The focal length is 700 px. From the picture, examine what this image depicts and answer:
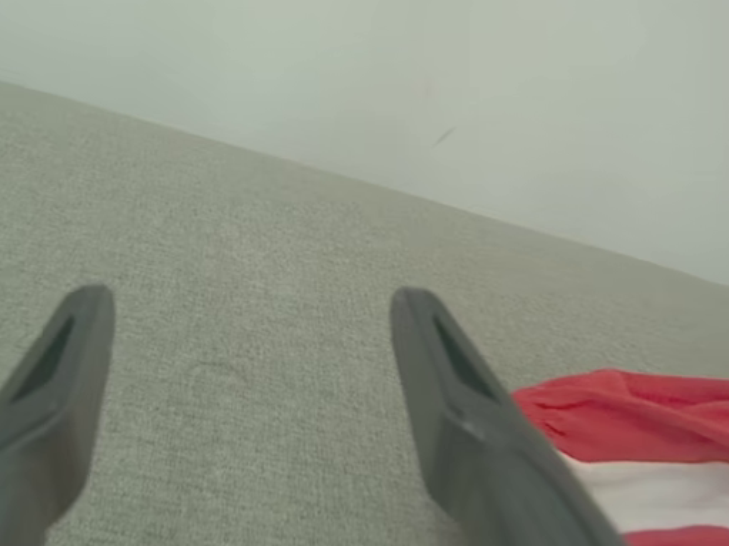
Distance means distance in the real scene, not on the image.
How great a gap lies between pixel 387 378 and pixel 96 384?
208 millimetres

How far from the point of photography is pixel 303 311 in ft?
1.002

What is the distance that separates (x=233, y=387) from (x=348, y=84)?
44.4 cm

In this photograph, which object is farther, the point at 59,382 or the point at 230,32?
the point at 230,32

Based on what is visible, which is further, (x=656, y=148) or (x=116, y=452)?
(x=656, y=148)

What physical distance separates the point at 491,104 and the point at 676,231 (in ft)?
0.852

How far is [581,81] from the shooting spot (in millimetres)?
677

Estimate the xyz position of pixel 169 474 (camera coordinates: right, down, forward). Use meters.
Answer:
(-0.062, 0.064, 0.209)

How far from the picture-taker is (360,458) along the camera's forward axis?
24.8 cm

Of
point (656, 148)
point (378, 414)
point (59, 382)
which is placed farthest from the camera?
point (656, 148)

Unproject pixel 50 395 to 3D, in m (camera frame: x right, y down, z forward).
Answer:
(-0.038, 0.015, 0.077)

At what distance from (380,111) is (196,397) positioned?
468 millimetres

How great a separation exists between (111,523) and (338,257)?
19.7cm

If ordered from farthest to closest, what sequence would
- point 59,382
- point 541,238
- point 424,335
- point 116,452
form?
1. point 541,238
2. point 116,452
3. point 424,335
4. point 59,382

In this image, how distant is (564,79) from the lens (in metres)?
0.674

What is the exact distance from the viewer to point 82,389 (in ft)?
0.267

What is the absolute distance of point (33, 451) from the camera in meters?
0.070

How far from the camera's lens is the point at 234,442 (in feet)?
0.754

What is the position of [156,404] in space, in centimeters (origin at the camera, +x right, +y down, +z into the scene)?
(-7.2, 4.6, 22.9)

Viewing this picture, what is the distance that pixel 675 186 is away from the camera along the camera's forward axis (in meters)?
0.754

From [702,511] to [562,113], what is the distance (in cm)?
51.5

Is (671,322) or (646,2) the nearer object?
(671,322)

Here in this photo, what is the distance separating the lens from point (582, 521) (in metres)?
0.074
